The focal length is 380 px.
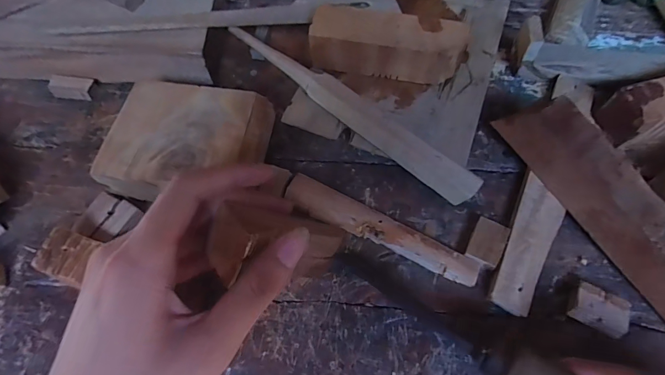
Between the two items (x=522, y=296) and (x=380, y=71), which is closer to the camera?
(x=522, y=296)

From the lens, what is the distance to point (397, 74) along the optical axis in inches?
12.61

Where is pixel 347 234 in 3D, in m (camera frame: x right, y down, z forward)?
(0.011, 0.034, 0.278)

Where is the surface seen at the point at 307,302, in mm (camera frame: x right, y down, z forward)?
(-16, 77, 256)

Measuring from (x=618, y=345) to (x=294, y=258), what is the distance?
0.723 ft

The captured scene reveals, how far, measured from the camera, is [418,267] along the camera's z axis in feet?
0.879

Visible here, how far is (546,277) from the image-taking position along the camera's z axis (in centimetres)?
26.8

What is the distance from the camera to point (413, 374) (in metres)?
0.236

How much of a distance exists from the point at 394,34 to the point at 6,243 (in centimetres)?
32.2

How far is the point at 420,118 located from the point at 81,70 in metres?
0.290

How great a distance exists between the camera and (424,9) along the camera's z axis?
1.208ft

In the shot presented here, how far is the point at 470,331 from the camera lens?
245 millimetres

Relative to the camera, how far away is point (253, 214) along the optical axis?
22.3cm

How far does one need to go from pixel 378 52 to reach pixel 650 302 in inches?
10.20

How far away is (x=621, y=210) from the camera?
245 millimetres

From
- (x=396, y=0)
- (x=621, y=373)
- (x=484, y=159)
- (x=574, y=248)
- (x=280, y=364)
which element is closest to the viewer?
(x=621, y=373)

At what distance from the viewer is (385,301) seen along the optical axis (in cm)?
25.7

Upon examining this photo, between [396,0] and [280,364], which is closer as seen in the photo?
[280,364]

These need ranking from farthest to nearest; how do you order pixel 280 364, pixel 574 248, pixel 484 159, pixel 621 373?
pixel 484 159, pixel 574 248, pixel 280 364, pixel 621 373

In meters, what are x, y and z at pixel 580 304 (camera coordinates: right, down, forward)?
(0.162, 0.076, 0.250)

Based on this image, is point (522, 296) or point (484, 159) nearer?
point (522, 296)

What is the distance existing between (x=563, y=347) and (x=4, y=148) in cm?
44.1

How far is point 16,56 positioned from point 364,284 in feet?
1.120
